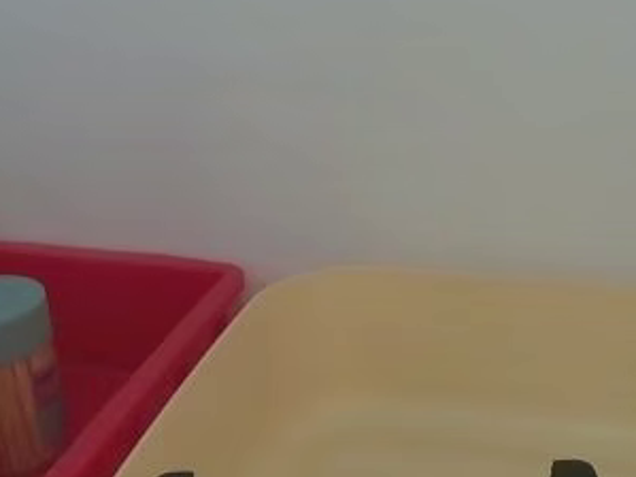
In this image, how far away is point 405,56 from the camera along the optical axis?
0.389 meters

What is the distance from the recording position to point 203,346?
0.375 metres

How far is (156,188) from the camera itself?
46.0 centimetres

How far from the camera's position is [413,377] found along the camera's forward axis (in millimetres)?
410

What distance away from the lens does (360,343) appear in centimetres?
41.0

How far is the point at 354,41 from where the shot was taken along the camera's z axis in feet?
1.294

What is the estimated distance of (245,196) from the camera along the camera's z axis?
1.458 ft

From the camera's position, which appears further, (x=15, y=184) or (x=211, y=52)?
(x=15, y=184)

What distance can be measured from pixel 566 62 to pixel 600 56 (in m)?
0.014

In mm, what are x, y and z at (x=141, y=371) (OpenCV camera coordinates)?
(-71, 54, 335)

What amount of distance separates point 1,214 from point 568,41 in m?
0.322

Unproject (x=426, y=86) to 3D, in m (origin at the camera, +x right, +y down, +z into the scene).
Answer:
(0.050, -0.069, 0.391)

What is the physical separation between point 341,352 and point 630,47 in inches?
7.49

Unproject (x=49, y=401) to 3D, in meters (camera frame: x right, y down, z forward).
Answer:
(-0.120, 0.073, 0.372)

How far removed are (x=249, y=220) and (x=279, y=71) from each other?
81 mm

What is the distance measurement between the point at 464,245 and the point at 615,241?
0.072 m

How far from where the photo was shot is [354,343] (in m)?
0.410

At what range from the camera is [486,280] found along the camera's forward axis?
0.390 meters

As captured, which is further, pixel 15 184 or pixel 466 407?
pixel 15 184

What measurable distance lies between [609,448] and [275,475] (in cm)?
15.7
